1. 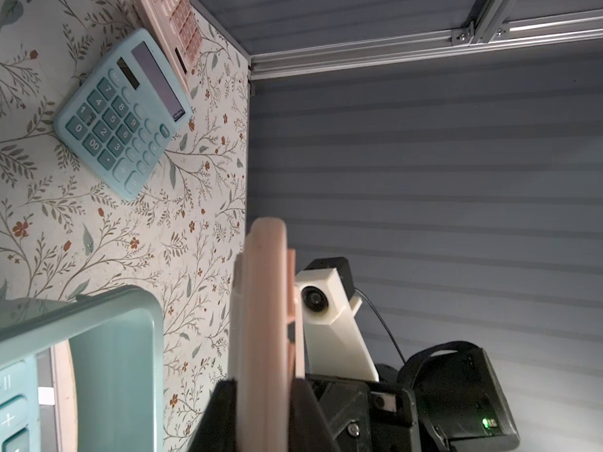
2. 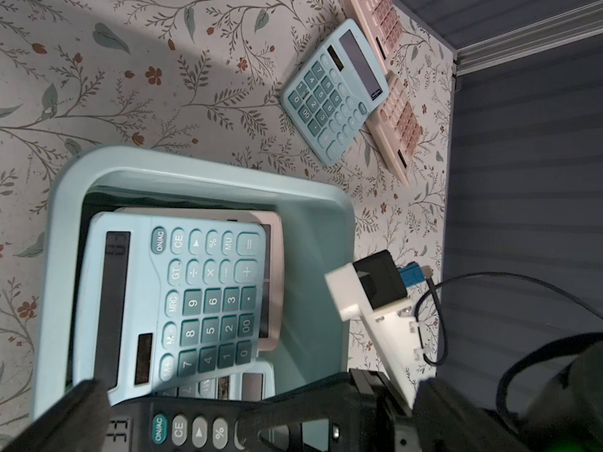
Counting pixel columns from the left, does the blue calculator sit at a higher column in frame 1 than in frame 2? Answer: No.
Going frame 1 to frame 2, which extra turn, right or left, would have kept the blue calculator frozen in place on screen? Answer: Right.
